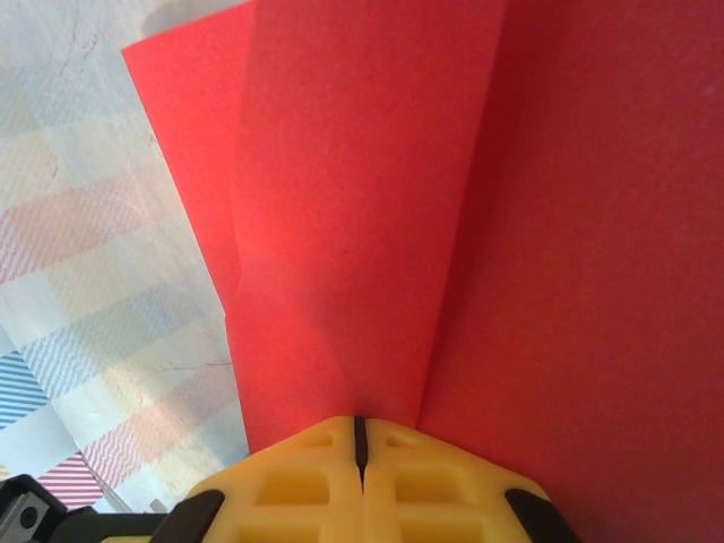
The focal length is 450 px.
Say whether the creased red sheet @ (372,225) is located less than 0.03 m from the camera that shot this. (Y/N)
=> N.
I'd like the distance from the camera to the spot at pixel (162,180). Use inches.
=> About 4.1 in.
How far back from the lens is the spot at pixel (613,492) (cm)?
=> About 5.7 cm.
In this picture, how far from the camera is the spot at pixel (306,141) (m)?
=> About 0.064 m.
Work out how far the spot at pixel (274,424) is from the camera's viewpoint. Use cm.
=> About 11.2 cm.
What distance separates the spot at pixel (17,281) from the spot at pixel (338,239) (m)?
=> About 0.341 m.
